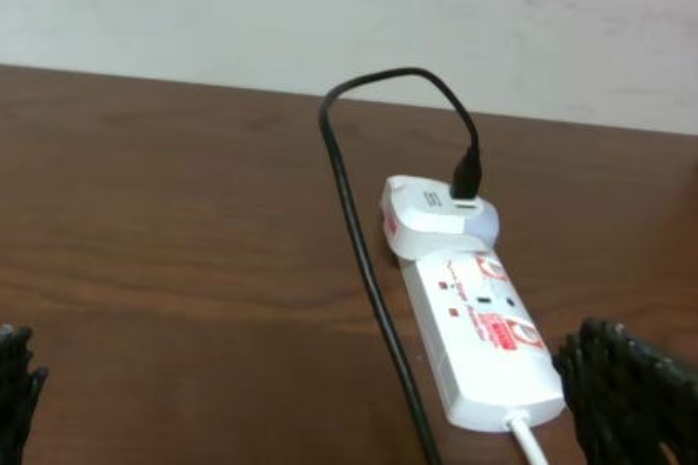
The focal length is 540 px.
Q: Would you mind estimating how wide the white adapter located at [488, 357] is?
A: 6.0 centimeters
